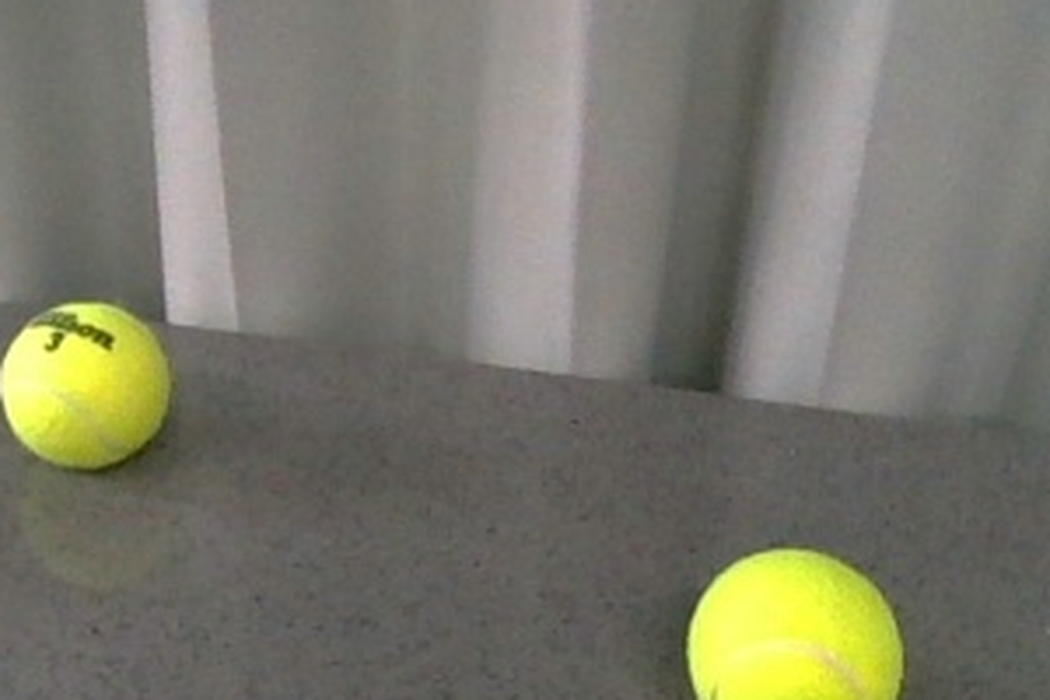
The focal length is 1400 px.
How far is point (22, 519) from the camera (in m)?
0.567
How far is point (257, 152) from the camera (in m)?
0.633
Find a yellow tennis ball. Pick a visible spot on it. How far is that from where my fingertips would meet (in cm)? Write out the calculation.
Where the fingertips would meet: at (513, 659), depth ≈ 10.0 cm
Yellow tennis ball: at (796, 642), depth ≈ 43.0 cm
Forward = object depth - fingertip depth = 43.0 - 10.0 = 33.0 cm
Right of the fingertips ≈ 11.3 cm
Down from the fingertips ≈ 6.9 cm
Total distance = √(forward² + right² + down²) = √(33.0² + 11.3² + 6.9²) = 35.6 cm
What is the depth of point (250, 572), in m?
0.540
